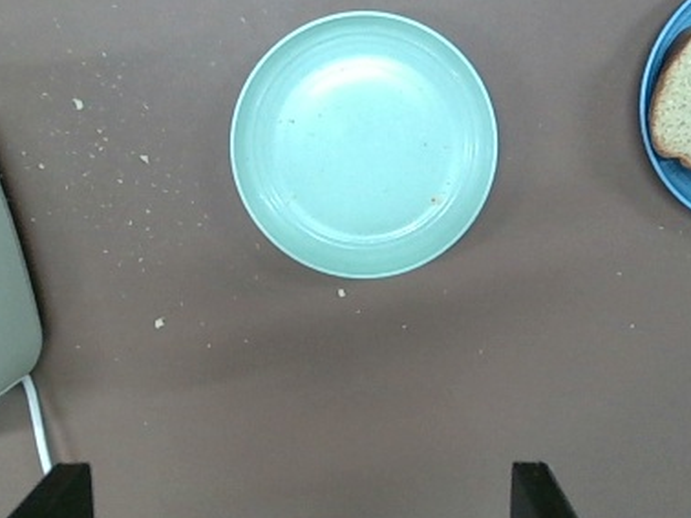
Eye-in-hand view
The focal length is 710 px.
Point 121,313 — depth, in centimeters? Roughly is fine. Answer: 58 cm
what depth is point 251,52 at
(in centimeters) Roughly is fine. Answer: 53 cm
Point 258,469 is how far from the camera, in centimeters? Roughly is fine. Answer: 61 cm
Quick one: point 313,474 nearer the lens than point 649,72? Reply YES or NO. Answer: NO
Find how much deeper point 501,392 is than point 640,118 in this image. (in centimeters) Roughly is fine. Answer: 8 cm
